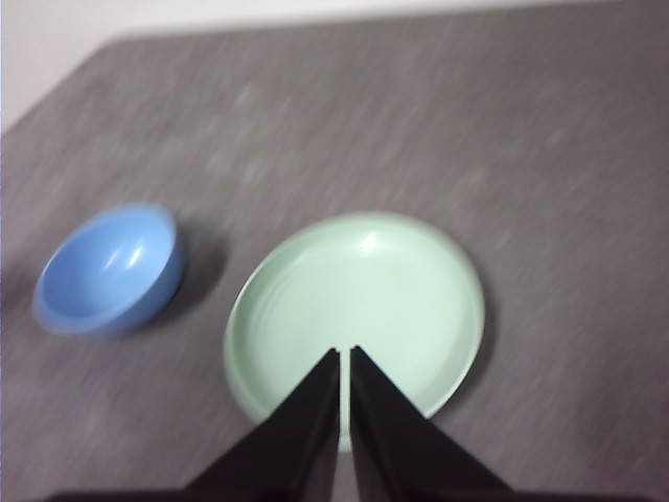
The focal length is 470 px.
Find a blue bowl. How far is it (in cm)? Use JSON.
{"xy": [115, 272], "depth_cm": 48.3}
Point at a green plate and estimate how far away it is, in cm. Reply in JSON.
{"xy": [374, 281], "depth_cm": 40.4}
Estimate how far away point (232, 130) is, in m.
0.606
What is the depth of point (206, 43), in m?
0.781
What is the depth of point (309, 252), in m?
0.432
